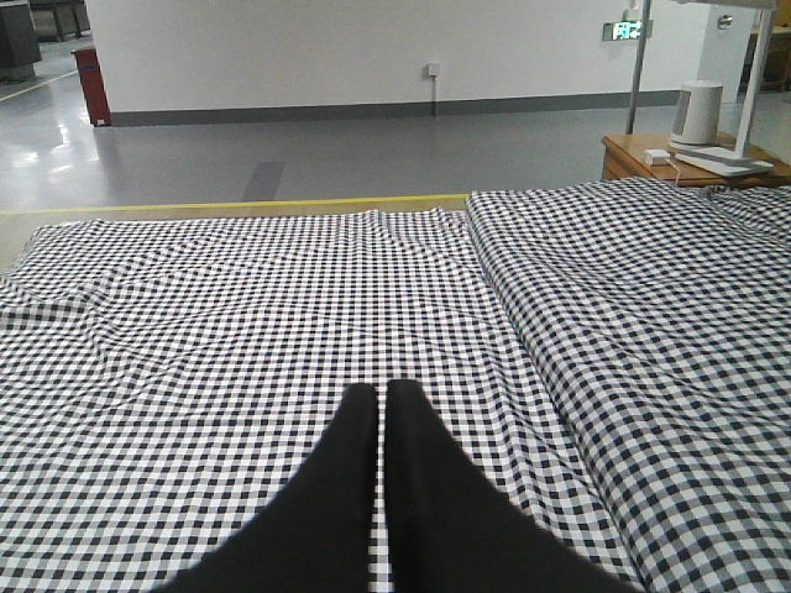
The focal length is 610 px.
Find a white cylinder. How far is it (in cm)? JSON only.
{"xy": [696, 124], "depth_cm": 183.2}
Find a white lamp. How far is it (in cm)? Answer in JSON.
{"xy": [729, 163], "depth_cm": 168.1}
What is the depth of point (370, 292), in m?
1.125
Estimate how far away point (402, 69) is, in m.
4.565
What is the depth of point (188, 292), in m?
1.150
